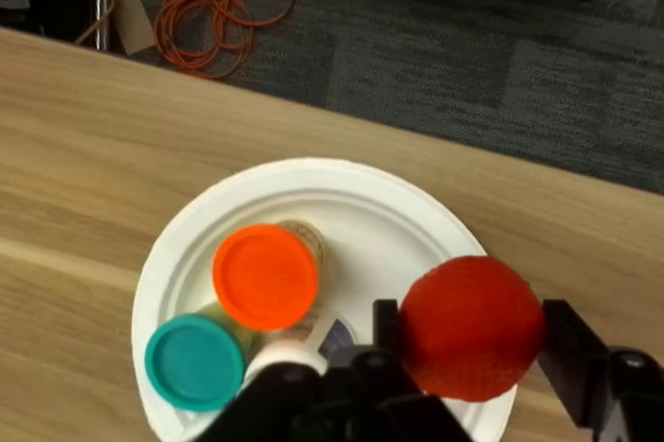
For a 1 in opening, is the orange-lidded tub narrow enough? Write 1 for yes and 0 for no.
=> 0
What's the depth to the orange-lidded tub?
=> Approx. 9.9 in
